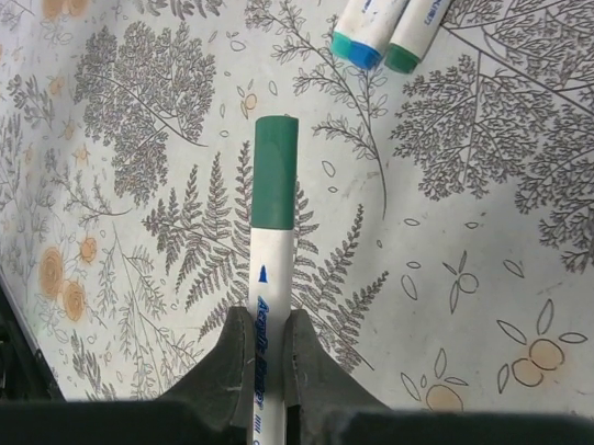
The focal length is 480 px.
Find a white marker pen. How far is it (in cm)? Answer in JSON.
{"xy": [417, 26], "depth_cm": 16.4}
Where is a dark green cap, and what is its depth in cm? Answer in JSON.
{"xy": [276, 127], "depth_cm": 12.5}
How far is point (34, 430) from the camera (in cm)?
3.3
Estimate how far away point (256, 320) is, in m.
0.127
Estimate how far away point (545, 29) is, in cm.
14.6
